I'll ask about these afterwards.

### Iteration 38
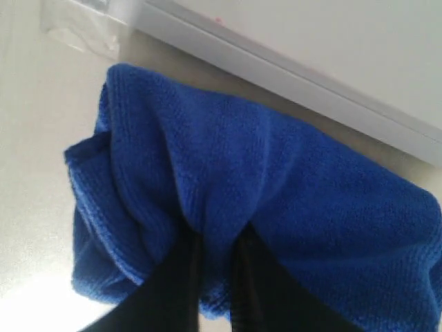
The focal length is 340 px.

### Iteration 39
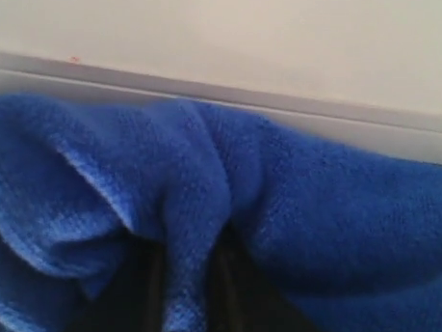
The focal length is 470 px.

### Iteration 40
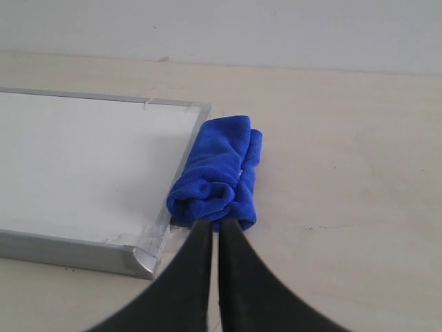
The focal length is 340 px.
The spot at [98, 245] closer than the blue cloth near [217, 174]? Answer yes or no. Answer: Yes.
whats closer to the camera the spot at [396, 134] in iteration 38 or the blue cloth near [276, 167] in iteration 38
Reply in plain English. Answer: The blue cloth near [276, 167] in iteration 38 is closest.
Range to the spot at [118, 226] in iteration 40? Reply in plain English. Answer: It's 345 millimeters away.
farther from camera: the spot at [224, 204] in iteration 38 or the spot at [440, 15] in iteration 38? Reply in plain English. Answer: The spot at [440, 15] in iteration 38, it's more distant.
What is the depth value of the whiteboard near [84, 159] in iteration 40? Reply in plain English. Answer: The whiteboard near [84, 159] in iteration 40 sits about 434 millimeters away.
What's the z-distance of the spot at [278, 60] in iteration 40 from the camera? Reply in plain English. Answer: I'd say 653 millimeters.
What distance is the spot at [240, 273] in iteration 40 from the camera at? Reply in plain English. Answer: The depth is 82 millimeters.
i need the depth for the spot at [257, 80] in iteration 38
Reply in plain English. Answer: Its depth is about 140 millimeters.
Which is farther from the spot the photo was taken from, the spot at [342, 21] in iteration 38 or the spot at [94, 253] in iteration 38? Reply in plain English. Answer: The spot at [342, 21] in iteration 38 is further.
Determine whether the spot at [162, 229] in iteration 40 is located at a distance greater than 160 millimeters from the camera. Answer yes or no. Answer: Yes.
